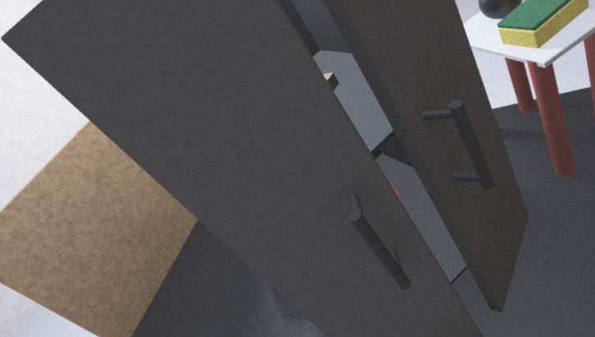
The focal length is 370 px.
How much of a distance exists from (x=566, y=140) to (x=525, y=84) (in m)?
0.17

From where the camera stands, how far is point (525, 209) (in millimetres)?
554

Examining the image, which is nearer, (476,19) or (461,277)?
(461,277)

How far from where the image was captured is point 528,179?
23.92 inches

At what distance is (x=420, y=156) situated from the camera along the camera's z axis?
336 millimetres

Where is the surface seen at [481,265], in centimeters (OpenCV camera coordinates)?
(21.1, 11.1, 44.1)

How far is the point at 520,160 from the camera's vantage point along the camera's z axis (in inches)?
25.20

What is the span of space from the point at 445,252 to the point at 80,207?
0.75 metres

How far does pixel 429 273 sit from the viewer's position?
0.38 m

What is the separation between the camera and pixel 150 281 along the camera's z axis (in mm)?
929

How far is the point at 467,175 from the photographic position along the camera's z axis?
0.37 m

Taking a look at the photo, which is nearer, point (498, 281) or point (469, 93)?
point (469, 93)

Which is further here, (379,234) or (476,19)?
(476,19)

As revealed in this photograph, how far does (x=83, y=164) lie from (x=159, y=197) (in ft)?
0.68

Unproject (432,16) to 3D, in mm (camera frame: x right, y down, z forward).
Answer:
(122, -137, 341)

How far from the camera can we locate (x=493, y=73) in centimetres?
207.9

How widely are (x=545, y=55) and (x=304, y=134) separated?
1.211 ft
